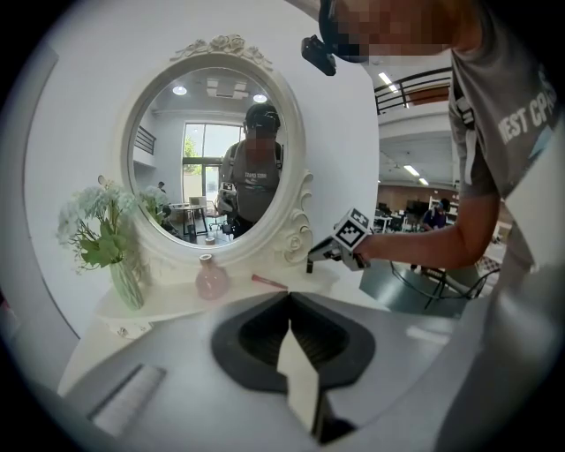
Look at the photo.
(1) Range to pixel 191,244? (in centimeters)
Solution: 33.3 cm from the camera.
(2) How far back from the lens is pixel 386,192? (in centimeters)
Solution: Estimated at 444.4 cm.
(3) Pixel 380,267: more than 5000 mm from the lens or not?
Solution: No
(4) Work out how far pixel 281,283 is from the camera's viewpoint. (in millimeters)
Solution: The camera is 373 mm from pixel 281,283.
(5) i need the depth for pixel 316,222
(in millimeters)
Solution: Roughly 484 mm.
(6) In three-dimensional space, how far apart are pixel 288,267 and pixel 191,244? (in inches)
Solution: Roughly 12.5 in.
